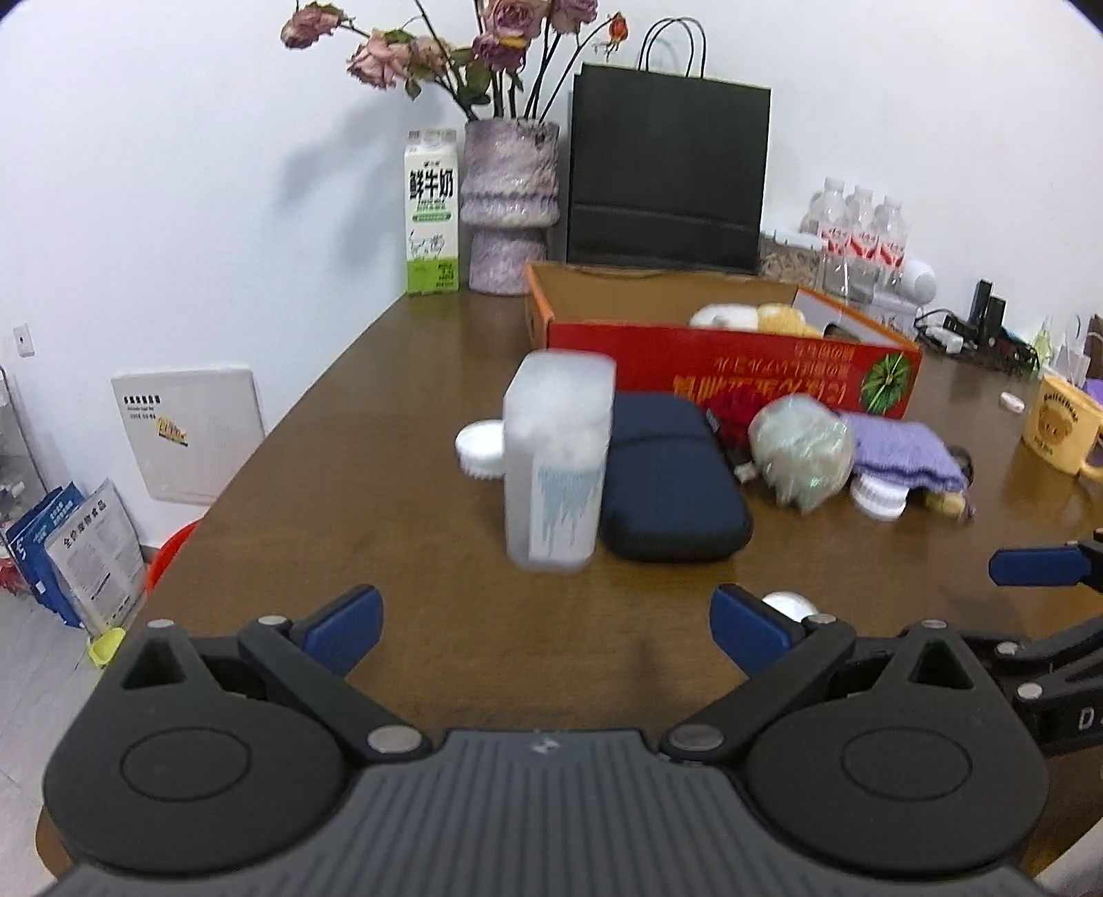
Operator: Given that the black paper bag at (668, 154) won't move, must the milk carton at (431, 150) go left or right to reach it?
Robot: Right
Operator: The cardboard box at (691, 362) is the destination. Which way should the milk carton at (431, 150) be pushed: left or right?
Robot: Right
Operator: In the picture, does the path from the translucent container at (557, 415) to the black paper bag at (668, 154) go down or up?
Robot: Up
